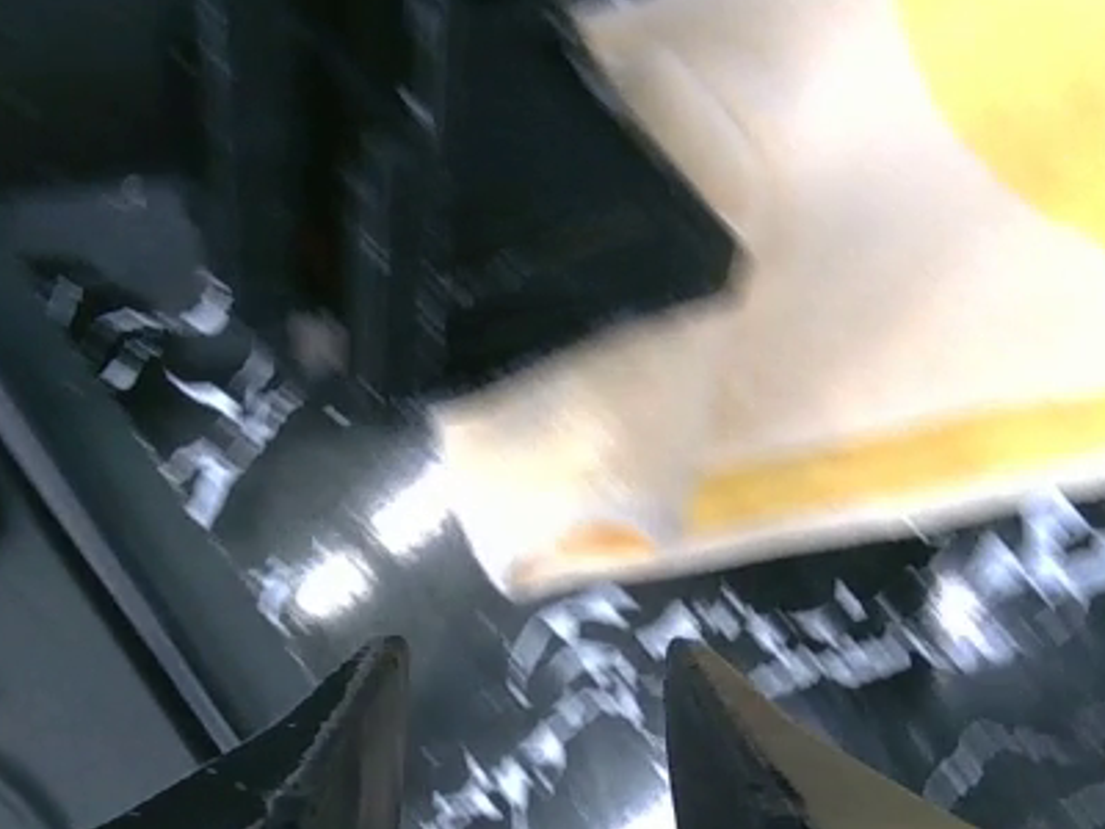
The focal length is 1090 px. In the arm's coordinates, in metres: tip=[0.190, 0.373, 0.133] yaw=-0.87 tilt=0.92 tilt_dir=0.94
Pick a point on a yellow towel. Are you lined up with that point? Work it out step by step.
Yellow towel: pixel (1051, 134)
Going straight down, the gripper lands at: (684, 612)
Error right in the picture ≈ 0.082 m
Error up in the picture ≈ 0.103 m
Picture right, in the arm's axes = (cos(yaw), sin(yaw)) = (cos(-0.87), sin(-0.87)) = (0.645, -0.764)
Picture up, in the arm's axes = (-sin(yaw), cos(yaw)) = (0.764, 0.645)
Move = error right × picture right + error up × picture up = 0.082 × (0.645, -0.764) + 0.103 × (0.764, 0.645) = (0.132, 0.004) m
Goal = tip + move = (0.190, 0.373) + (0.132, 0.004) = (0.322, 0.377) m
Length of the move = √(0.132² + 0.004²) = 0.132 m
Lined up (within 0.02 m)? 0.132 ≥ 0.02, so no
